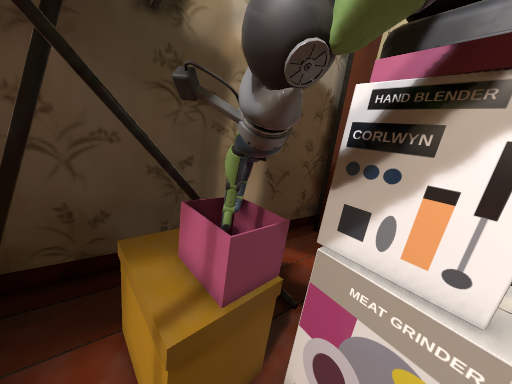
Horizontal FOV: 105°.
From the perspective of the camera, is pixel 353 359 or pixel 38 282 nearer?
pixel 353 359

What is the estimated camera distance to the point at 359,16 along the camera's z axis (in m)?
0.121

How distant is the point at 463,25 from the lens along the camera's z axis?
347 mm

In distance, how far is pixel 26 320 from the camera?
428 millimetres

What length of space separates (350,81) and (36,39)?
107.4 cm

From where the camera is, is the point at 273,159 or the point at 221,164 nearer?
the point at 221,164

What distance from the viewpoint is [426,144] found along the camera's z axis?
0.710 ft

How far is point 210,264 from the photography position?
28.1 centimetres

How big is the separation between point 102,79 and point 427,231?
0.686 metres

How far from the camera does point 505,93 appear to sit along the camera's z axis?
0.175 meters

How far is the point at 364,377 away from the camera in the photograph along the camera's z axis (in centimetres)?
26.0

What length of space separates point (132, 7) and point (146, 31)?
47mm

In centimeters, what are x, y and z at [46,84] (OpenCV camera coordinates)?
(-44.7, -22.9, 42.1)

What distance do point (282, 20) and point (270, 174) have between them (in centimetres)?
76.9

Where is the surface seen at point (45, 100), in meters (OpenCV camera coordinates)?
(-0.455, -0.198, 0.427)

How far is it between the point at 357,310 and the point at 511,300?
0.191m

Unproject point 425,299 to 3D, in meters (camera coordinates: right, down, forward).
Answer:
(0.194, 0.123, 0.226)

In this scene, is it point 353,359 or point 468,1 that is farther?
point 468,1

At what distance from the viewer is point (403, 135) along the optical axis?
9.10 inches

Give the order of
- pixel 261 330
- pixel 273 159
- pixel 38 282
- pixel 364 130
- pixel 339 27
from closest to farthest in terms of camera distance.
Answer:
pixel 339 27, pixel 364 130, pixel 261 330, pixel 38 282, pixel 273 159

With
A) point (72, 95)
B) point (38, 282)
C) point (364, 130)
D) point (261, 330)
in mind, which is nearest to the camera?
point (364, 130)

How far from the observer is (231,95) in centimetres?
67.4

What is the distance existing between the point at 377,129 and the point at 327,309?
0.266 metres
